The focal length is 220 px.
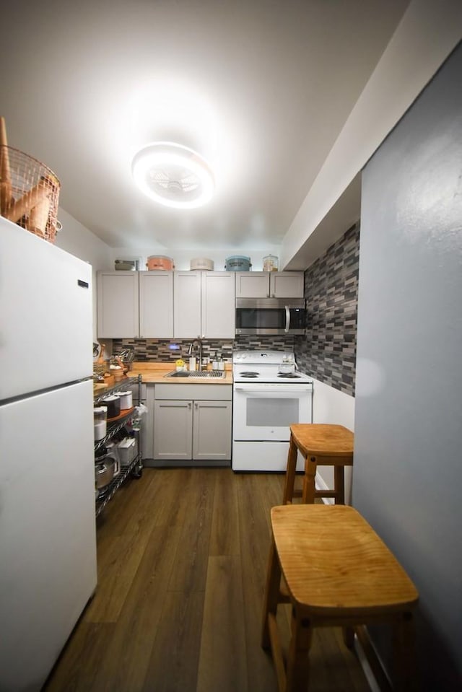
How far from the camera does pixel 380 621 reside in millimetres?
510

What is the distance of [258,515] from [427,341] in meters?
1.56

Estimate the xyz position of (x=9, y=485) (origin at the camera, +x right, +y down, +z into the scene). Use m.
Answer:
(-0.63, 0.40, 0.62)

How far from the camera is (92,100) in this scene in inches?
40.9

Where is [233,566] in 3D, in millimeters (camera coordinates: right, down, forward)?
(14, 1218, 1200)

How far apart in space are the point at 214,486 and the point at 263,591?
82cm

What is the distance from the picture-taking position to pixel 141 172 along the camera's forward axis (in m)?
1.23

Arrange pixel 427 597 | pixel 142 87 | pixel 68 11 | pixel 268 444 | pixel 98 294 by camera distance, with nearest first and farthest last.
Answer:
pixel 427 597 → pixel 68 11 → pixel 142 87 → pixel 268 444 → pixel 98 294

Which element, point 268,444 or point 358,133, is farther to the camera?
point 268,444

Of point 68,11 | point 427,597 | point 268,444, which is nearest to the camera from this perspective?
point 427,597

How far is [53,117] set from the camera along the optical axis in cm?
113

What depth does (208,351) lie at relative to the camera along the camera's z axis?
279 centimetres

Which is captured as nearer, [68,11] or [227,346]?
[68,11]

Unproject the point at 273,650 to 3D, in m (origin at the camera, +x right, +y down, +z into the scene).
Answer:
(0.14, 1.03, 0.73)

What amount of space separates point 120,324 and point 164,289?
66cm

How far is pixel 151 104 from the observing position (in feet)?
3.46

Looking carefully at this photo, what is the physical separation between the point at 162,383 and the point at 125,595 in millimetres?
1369

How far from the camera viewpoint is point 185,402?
6.97ft

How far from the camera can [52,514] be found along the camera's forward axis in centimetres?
77

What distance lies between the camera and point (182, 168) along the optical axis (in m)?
1.24

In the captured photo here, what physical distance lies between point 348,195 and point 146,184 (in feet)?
3.79

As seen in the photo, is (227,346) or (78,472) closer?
(78,472)

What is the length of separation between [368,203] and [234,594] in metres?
1.92
